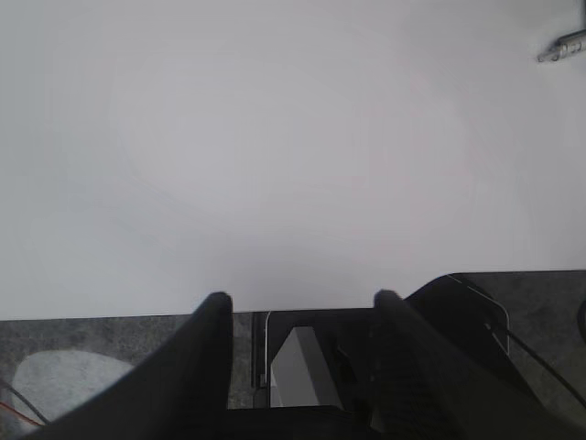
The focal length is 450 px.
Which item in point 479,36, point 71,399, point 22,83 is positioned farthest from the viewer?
point 71,399

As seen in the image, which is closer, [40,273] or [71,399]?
[40,273]

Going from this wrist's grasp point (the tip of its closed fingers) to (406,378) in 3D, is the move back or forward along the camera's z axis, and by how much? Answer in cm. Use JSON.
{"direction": "back", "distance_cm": 2.9}

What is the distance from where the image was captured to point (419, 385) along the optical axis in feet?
0.27

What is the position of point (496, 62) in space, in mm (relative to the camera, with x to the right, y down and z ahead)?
(149, -105, 334)

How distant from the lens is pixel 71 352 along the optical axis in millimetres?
1062

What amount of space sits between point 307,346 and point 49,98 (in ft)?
2.25

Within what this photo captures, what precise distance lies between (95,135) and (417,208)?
0.23 m

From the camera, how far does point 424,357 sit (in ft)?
0.28

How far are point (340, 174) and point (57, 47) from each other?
20.9 centimetres

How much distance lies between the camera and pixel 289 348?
36.37 inches

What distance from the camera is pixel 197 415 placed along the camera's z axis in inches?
3.23

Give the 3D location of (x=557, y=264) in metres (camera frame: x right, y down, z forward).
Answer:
(0.198, 0.045, 0.342)

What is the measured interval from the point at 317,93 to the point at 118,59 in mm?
137

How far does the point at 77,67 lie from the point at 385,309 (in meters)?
0.28

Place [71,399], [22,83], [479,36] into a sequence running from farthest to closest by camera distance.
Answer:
[71,399] > [479,36] > [22,83]

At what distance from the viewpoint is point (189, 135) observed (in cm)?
31.2

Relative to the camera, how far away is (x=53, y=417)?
1063mm

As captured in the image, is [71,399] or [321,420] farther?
[71,399]

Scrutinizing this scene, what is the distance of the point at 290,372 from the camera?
2.873ft

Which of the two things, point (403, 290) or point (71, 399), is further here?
point (71, 399)

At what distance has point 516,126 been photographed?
33.6 cm

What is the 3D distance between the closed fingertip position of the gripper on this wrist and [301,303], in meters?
0.20

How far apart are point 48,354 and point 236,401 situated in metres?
0.46

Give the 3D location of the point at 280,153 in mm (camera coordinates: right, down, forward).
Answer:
(-9, -37, 319)

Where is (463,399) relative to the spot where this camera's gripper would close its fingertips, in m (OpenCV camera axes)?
(0.024, -0.005, -0.049)

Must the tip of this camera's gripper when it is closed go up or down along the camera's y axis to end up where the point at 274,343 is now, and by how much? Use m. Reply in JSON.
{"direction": "down", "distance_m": 0.265}
